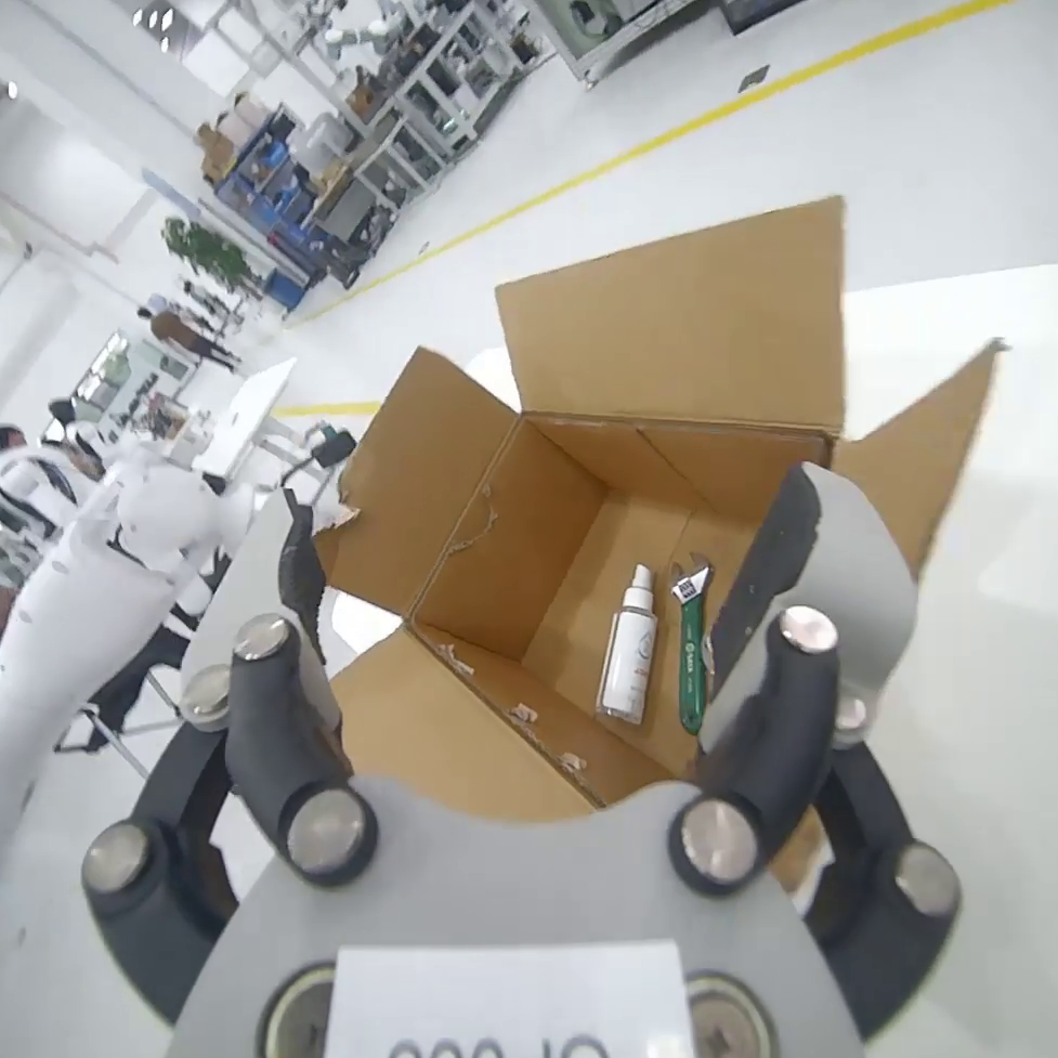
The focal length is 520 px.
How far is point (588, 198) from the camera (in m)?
2.564
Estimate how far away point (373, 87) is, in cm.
446.4
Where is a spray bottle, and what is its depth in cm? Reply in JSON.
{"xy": [630, 644], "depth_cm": 45.2}
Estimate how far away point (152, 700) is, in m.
2.603
